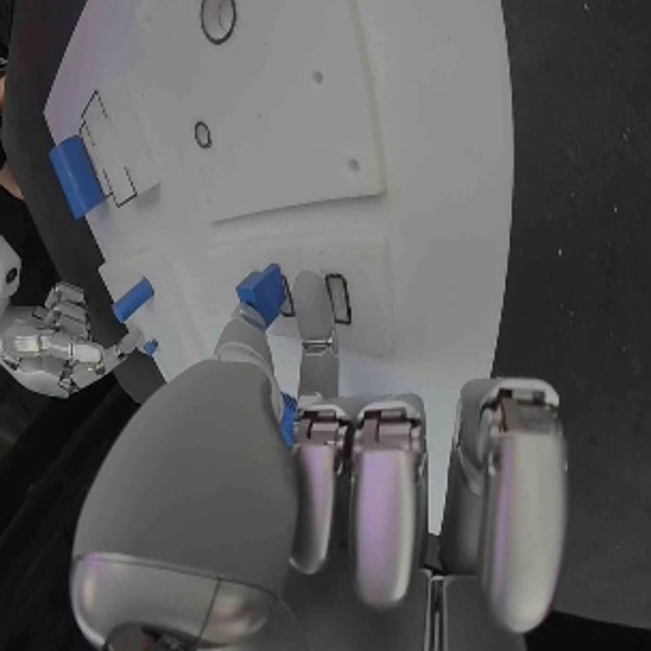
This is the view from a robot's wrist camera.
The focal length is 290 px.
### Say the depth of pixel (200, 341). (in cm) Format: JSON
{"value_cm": 24.7}

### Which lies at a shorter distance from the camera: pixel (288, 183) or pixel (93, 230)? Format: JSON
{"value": "pixel (288, 183)"}

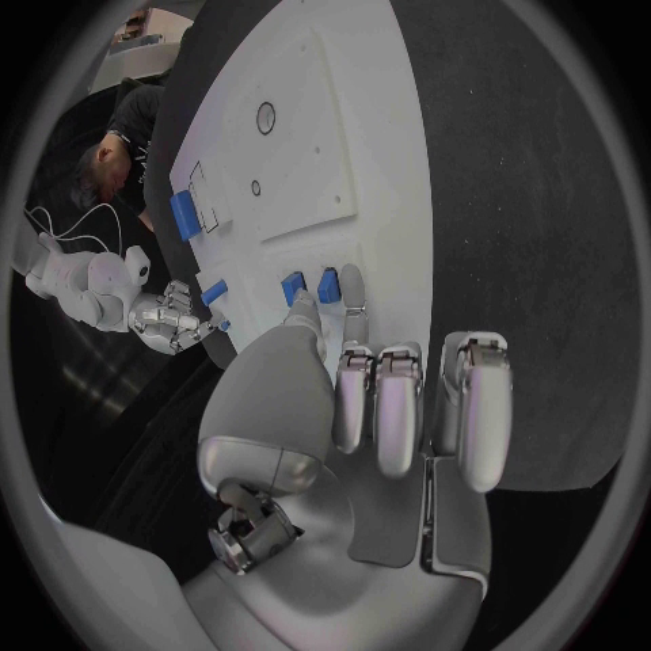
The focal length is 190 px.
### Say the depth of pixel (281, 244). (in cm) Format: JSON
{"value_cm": 16.7}

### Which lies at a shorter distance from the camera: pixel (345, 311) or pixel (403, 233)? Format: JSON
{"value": "pixel (403, 233)"}

